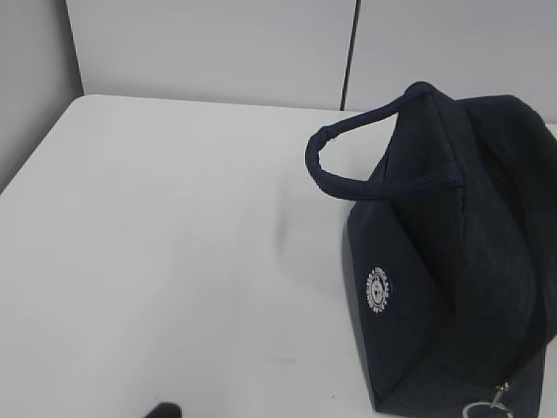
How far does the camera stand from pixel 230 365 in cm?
41.5

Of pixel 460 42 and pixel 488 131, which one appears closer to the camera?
pixel 488 131

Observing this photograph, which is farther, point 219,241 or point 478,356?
point 219,241

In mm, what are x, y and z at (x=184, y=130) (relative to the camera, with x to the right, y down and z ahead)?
(-124, -104, 635)

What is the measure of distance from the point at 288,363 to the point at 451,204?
0.641 ft

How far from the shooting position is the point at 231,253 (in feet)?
1.631

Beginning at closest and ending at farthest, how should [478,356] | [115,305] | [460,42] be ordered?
[478,356]
[115,305]
[460,42]

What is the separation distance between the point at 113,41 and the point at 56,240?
301 millimetres

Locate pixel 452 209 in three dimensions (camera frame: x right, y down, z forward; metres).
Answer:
(0.117, 0.000, 0.326)

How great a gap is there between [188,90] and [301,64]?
17.0cm

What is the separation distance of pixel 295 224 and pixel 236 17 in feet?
0.946

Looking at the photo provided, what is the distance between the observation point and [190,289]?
46.4 centimetres

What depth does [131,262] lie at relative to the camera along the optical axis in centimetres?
48.3

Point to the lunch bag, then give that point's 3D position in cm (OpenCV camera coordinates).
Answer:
(458, 261), at (11.5, 3.3, 31.3)

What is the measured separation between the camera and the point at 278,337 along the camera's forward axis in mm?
436

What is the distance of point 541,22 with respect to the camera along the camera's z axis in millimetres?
605

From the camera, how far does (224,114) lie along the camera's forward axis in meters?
0.666

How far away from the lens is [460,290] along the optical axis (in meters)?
0.309
